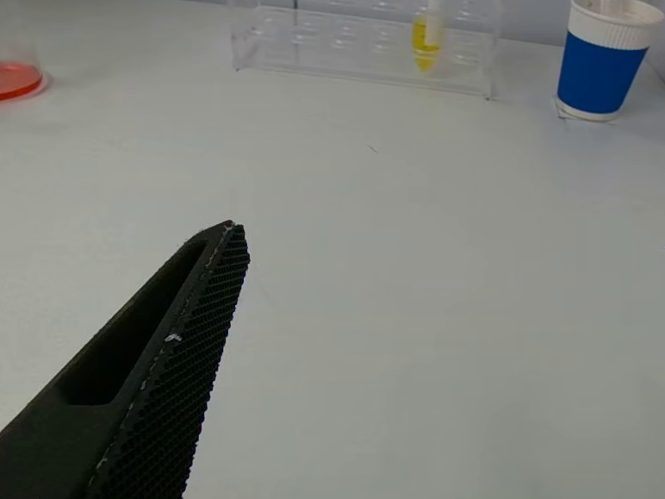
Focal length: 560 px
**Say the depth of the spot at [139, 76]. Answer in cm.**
Somewhere near 50.7 centimetres.

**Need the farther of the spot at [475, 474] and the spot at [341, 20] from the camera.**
The spot at [341, 20] is further away.

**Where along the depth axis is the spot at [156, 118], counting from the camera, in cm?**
Depth: 44.8 centimetres.

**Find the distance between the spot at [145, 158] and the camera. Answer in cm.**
About 40.4 centimetres from the camera.

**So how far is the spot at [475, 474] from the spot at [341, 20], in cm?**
53.8 centimetres or so.

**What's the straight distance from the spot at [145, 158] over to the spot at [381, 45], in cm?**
Estimated: 29.0 centimetres.

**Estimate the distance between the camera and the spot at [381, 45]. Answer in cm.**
That's 57.9 centimetres.

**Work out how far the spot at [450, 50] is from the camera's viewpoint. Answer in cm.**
Close to 56.4 centimetres.

